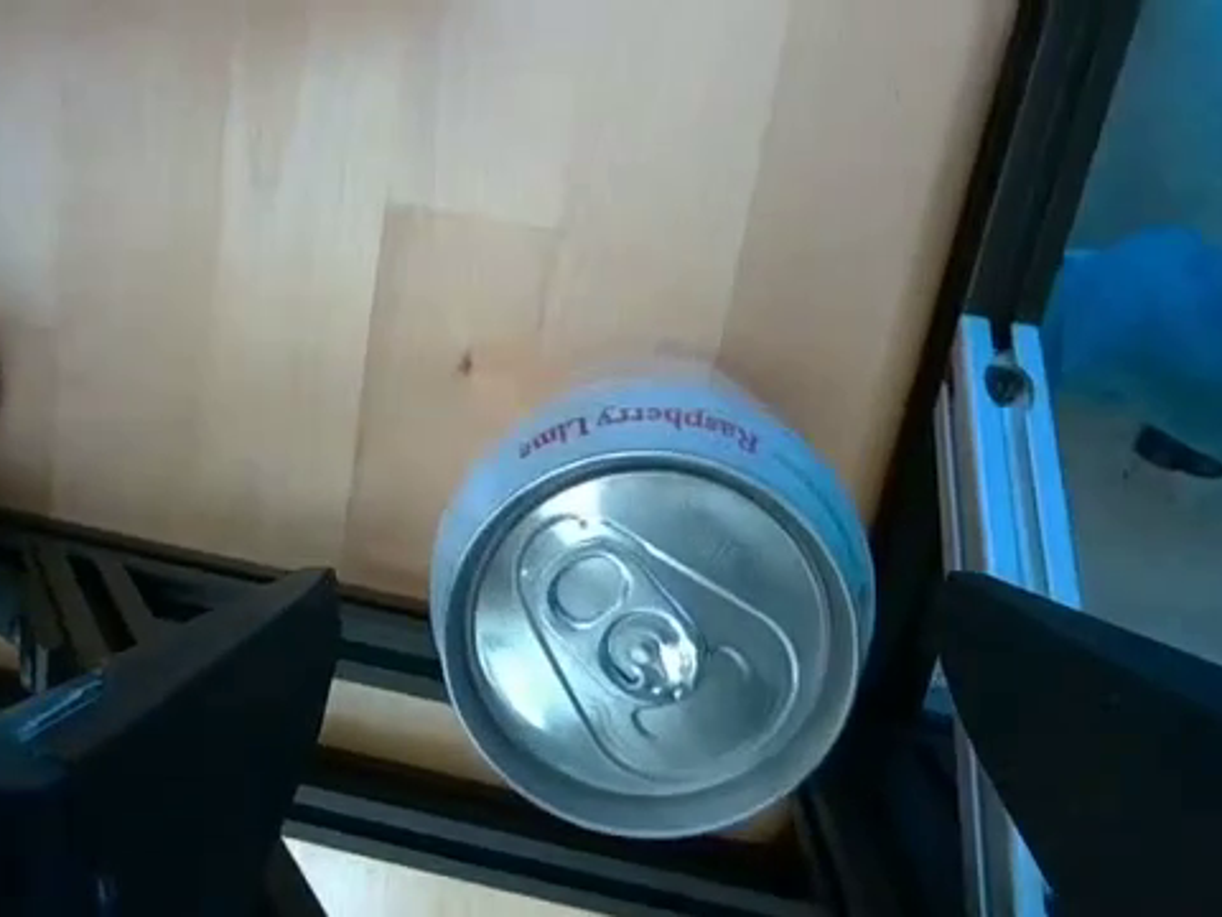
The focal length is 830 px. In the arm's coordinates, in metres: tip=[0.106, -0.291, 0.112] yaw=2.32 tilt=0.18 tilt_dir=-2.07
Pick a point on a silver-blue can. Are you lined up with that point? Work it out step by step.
Silver-blue can: at (650, 584)
Spot straight below the gripper: (612, 602)
Error right in the image ≈ 0.004 m
Error up in the image ≈ 0.003 m
Image right, in the arm's axes = (cos(yaw), sin(yaw)) = (cos(2.32), sin(2.32)) = (-0.681, 0.732)
Image up, in the arm's axes = (-sin(yaw), cos(yaw)) = (-0.732, -0.681)
Move = error right × image right + error up × image up = 0.004 × (-0.681, 0.732) + 0.003 × (-0.732, -0.681) = (-0.005, 0.001) m
New position = tip + move = (0.106, -0.291) + (-0.005, 0.001) = (0.101, -0.290) m
Distance to move = √((-0.005)² + 0.001²) = 0.005 m
Lined up (within 0.02 m)? 0.005 < 0.02, so yes
